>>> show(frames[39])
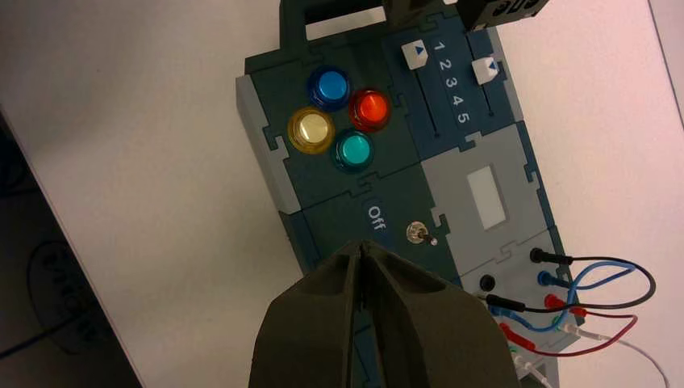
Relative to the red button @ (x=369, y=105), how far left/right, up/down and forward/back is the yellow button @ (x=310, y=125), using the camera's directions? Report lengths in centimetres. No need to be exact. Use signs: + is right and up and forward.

(-4, -2, -1)

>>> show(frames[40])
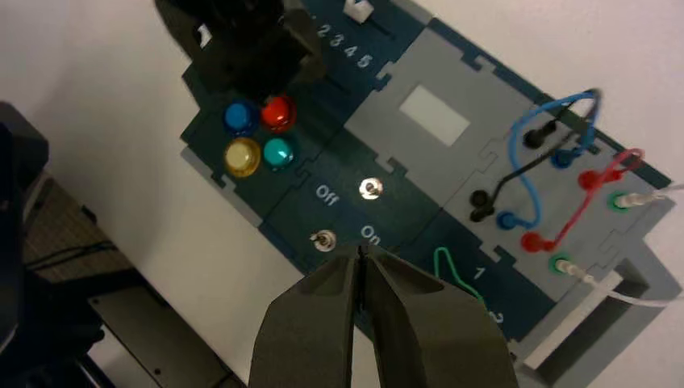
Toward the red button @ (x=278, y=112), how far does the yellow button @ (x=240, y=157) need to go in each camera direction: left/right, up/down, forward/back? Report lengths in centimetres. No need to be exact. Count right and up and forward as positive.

(+3, +3, -1)

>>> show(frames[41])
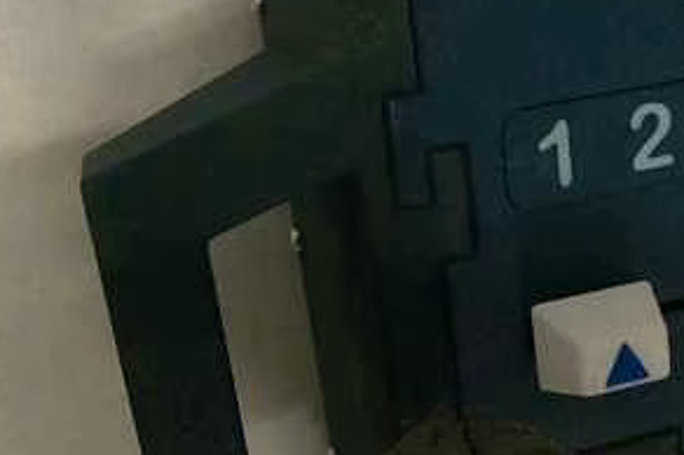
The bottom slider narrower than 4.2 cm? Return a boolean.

True

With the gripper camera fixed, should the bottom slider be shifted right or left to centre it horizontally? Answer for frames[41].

left

